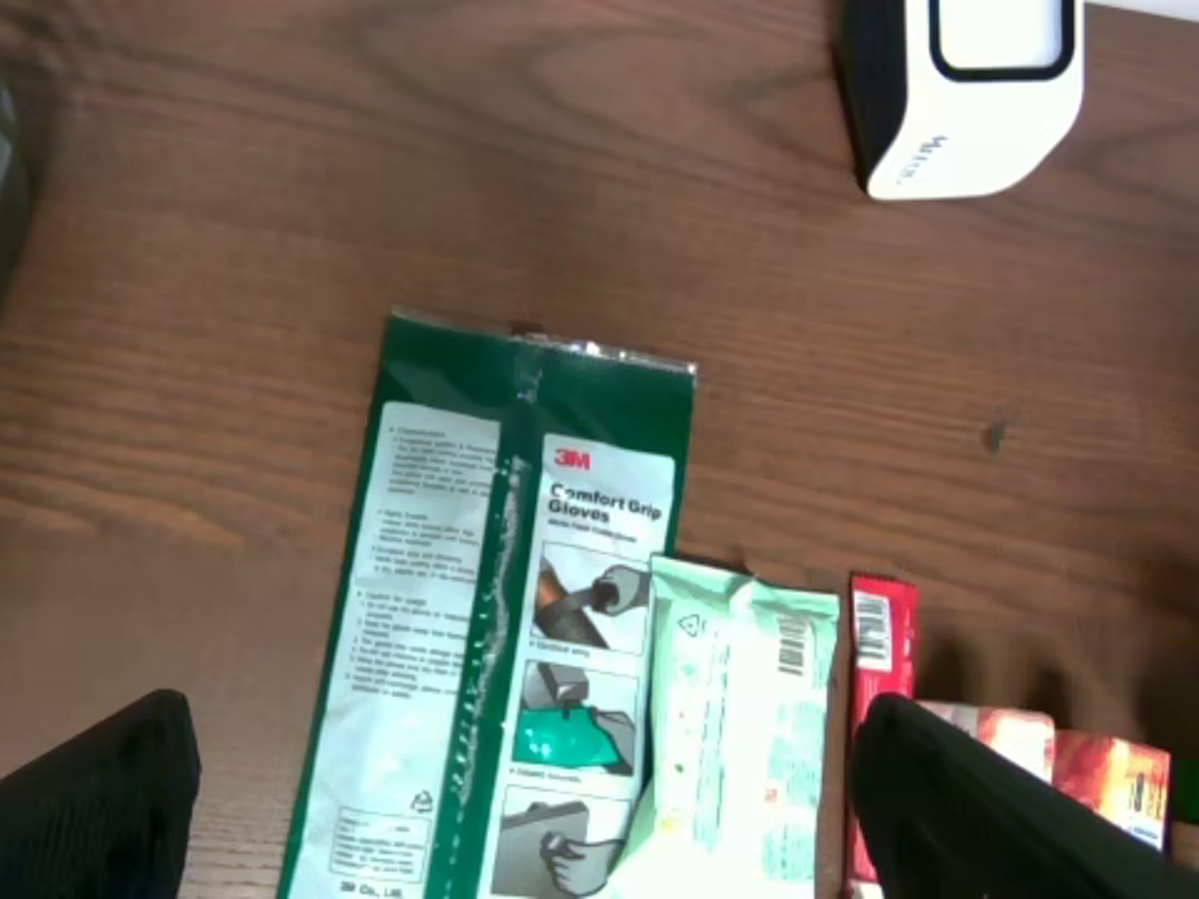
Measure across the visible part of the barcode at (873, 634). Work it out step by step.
Physical size ≈ 3.2 cm
Opposite edges: (871, 594), (875, 669)
Size in the image = sqrt((875 - 871)^2 + (669 - 594)^2) = 75 px
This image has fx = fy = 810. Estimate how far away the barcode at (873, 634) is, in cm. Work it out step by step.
Depth = focal length * physical size / size in the image = 810 * 3.2 / 75 = 34.6 cm
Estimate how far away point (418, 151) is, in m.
0.384
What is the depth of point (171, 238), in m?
0.359
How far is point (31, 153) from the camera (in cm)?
36.0
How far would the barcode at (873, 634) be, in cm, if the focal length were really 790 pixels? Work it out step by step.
Depth = focal length * physical size / size in the image = 790 * 3.2 / 75 = 33.7 cm
